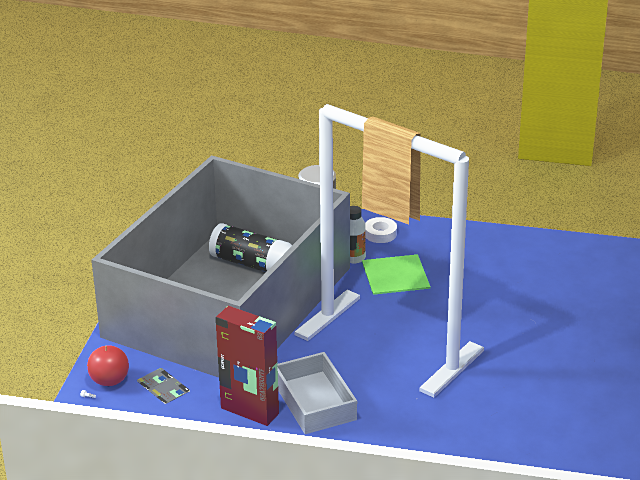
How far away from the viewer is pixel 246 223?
9.913 feet

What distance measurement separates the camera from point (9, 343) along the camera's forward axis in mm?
3995

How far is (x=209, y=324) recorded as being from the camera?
8.649 ft

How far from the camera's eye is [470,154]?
15.627 feet

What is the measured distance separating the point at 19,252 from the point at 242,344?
6.457ft

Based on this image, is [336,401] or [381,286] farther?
[381,286]

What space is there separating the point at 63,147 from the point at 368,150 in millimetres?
2437

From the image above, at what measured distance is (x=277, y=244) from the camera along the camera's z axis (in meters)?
2.913

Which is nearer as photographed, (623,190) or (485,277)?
(485,277)

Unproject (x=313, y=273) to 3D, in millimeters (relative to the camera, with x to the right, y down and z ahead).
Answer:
(-12, 61, 2816)

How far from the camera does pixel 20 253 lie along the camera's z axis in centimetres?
433.9

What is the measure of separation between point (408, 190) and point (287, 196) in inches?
17.40

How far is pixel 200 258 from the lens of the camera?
2.993 m

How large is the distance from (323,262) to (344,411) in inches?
12.10

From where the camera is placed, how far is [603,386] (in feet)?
8.730

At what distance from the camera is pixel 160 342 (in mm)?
2720

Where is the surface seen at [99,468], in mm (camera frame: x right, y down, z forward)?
(-347, 360, 2441)

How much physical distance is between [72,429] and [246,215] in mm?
735

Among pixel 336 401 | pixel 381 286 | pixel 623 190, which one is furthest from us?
pixel 623 190

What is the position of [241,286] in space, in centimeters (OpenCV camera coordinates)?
(-14.8, 8.7, 291.4)

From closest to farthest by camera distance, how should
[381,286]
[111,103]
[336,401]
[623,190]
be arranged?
[336,401], [381,286], [623,190], [111,103]

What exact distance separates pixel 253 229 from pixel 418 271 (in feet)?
1.099
